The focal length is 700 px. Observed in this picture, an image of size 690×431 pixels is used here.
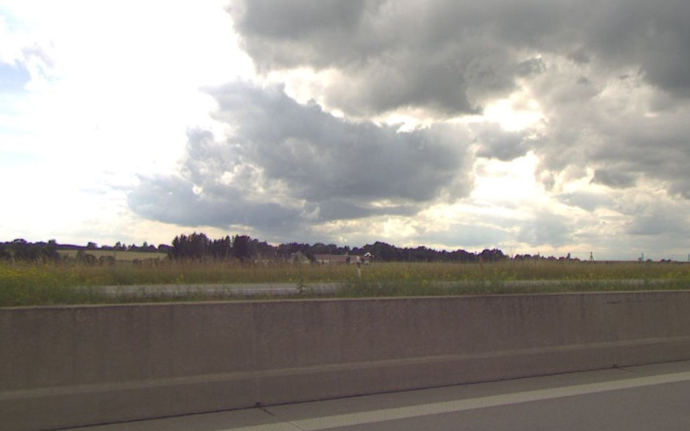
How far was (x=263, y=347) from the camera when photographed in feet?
20.9

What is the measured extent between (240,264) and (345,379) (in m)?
25.1

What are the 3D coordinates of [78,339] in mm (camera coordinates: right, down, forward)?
(-2136, 954, 5462)

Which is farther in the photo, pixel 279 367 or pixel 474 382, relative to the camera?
pixel 474 382

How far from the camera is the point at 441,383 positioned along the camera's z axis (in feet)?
23.4

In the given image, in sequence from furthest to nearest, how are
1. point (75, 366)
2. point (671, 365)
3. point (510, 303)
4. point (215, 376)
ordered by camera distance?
1. point (671, 365)
2. point (510, 303)
3. point (215, 376)
4. point (75, 366)

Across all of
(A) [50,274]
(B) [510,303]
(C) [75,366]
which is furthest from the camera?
(B) [510,303]

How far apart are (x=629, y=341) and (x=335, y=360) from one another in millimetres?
4515

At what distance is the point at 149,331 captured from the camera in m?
5.79

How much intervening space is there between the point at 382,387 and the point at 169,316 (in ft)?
7.39

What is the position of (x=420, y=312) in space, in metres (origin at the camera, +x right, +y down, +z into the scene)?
(0.79, 0.99, 7.44)

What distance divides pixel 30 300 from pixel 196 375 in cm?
148

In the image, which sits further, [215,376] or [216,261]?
[216,261]

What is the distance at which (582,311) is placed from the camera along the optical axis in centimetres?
889

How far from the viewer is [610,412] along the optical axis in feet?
20.6

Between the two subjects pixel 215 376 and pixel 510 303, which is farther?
pixel 510 303

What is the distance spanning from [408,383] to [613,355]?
11.0 ft

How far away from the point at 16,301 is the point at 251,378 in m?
2.06

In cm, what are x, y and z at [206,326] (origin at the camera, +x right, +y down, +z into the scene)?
(-123, 94, 609)

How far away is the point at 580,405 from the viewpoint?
21.4 feet

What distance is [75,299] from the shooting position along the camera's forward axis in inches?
218

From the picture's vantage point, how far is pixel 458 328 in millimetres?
7718

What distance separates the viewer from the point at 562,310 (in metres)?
8.74
